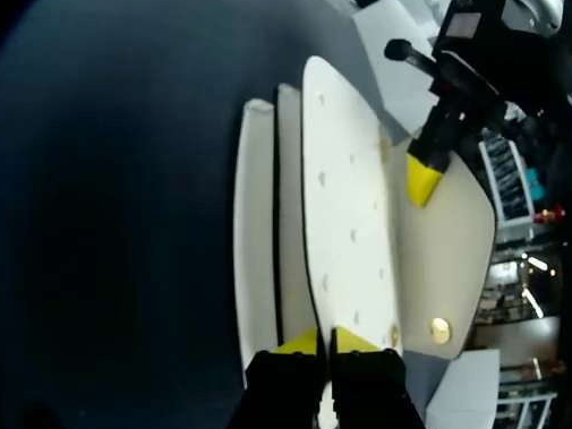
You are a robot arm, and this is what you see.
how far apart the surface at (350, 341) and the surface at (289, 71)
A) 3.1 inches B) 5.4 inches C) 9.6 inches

C

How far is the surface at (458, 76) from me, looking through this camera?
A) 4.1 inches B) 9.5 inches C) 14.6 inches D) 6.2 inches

A

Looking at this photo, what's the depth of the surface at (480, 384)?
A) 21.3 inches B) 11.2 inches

B

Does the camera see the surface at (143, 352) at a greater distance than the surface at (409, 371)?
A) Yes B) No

B

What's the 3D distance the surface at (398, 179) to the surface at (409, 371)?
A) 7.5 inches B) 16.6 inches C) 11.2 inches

C

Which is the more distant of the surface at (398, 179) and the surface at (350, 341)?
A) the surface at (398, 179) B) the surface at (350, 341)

A

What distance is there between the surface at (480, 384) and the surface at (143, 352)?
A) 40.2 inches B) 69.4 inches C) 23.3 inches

C

